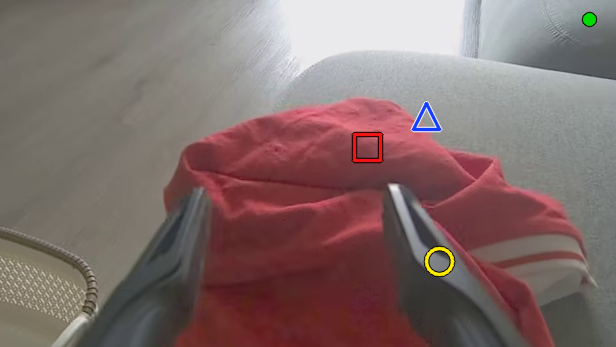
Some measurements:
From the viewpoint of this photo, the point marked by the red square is 21.7 cm away.
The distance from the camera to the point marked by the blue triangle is 34.5 cm.
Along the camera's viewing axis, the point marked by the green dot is 56.1 cm out.
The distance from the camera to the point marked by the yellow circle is 8.0 cm.
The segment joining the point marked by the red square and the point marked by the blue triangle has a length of 14.7 cm.
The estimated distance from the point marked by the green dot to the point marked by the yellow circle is 62.7 cm.
